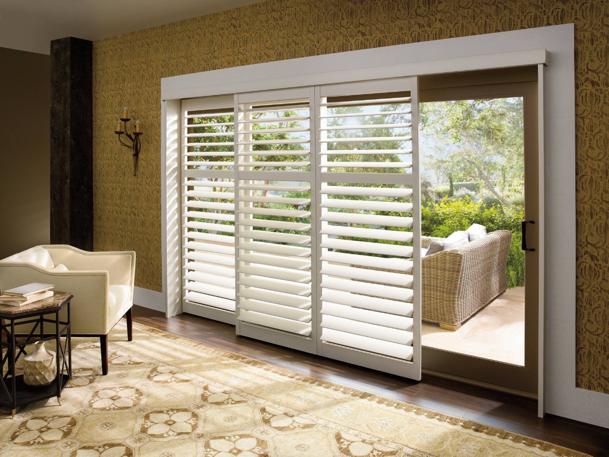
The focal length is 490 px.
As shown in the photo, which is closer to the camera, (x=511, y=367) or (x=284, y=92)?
(x=511, y=367)

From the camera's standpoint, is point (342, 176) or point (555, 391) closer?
point (555, 391)

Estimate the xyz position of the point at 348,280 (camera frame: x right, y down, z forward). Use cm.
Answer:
(31, 37, 354)

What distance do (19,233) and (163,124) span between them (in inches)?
142

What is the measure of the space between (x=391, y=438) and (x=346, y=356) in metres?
1.03

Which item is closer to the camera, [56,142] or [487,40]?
[487,40]

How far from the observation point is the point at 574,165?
2.69m

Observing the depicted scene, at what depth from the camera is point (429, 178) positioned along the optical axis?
129 inches

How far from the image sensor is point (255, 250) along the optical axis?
4.02 metres

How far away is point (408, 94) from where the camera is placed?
324cm

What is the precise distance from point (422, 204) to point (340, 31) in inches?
53.2

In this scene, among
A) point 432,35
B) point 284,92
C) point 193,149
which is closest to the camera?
point 432,35

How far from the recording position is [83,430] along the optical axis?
8.49ft

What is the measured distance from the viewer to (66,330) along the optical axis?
3.17 metres

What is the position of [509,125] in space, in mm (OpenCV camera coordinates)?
(1239, -624, 2982)

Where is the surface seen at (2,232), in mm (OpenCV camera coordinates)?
(-4121, 49, 6740)

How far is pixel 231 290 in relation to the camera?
175 inches

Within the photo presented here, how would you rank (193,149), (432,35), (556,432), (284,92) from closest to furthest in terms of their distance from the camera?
(556,432), (432,35), (284,92), (193,149)

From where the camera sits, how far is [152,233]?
4.99 meters

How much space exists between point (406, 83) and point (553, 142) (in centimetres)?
95

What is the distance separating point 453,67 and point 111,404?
9.32 feet

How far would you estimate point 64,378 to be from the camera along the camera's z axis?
308 cm

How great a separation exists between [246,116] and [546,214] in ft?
7.88
